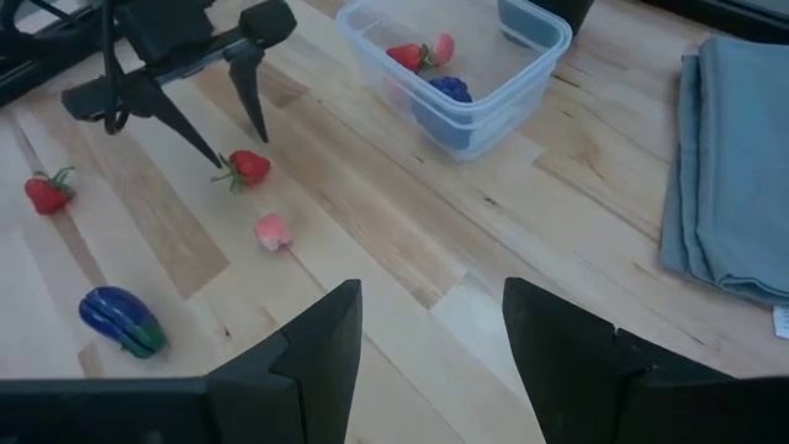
Forward distance along the approach axis, fingertips to the red strawberry located at (409, 54)? Answer in centimetres. -> 32.6 centimeters
For the red strawberry located at (409, 54), give the up-or-down offset from the gripper's boresight in the wrist image. Answer in centimetres. -> Up: 7.3 centimeters
